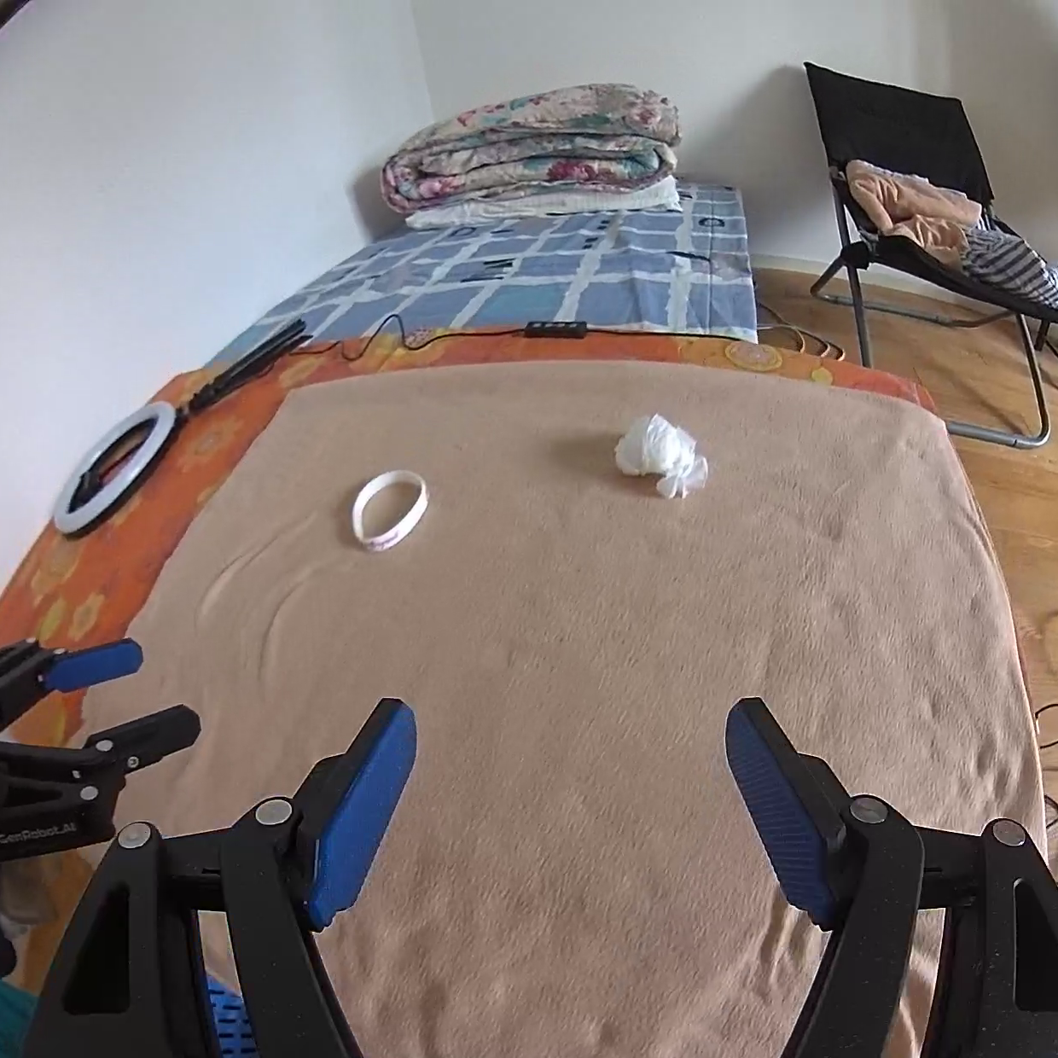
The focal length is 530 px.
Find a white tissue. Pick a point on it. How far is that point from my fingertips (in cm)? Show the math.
Where the fingertips would meet: at (575, 711), depth ≈ 12.9 cm
White tissue: at (655, 444), depth ≈ 32.8 cm
Ahead = object depth − fingertip depth = 32.8 − 12.9 = 19.9 cm
Right of the fingertips ≈ 5.3 cm
Down from the fingertips ≈ -11.5 cm
Straight-line distance = √(ahead² + right² + down²) = √(19.9² + 5.3² + (-11.5)²) = 23.6 cm
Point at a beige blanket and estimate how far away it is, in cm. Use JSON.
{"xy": [570, 922], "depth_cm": 19.1}
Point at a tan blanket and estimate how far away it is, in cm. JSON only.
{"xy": [906, 206], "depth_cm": 75.0}
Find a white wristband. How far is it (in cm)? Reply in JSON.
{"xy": [380, 483], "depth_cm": 37.5}
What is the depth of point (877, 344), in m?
1.070
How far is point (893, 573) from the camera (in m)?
0.289
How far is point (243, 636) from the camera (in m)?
0.304
